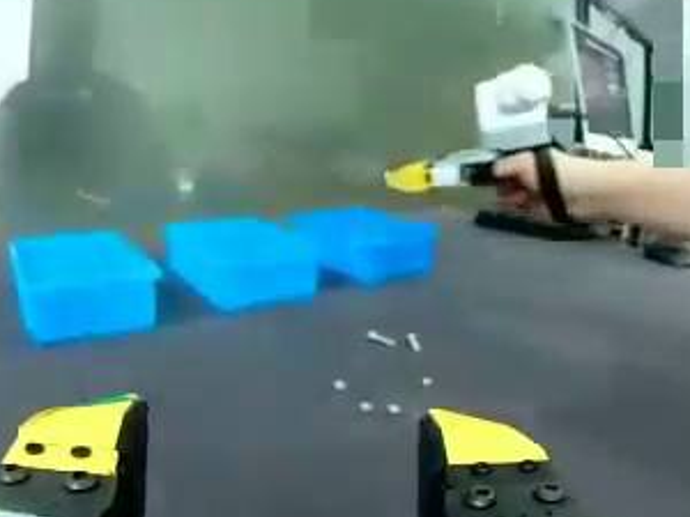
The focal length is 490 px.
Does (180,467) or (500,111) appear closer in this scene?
(180,467)

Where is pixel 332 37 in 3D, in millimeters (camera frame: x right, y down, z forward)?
(-16, -373, 771)

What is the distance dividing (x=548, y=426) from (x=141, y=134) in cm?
60.0

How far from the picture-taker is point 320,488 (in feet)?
0.741

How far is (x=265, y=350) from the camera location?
1.219 ft

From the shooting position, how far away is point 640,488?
212 mm

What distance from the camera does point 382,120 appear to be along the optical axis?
88.9 cm

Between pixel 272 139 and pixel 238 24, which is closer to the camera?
pixel 238 24

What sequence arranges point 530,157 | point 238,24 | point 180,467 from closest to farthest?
point 180,467 < point 530,157 < point 238,24

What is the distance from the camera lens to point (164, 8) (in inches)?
22.92

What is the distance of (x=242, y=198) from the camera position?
74.7 centimetres

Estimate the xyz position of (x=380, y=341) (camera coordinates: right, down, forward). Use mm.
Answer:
(30, 68, 400)

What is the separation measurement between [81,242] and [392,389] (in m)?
0.350

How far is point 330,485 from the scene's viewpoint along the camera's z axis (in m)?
0.229

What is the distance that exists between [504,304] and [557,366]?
14.0 centimetres

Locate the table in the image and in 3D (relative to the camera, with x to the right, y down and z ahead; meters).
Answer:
(231, 453), at (-0.059, 0.108, 0.246)

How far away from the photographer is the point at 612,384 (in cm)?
32.5

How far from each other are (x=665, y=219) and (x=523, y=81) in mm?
179
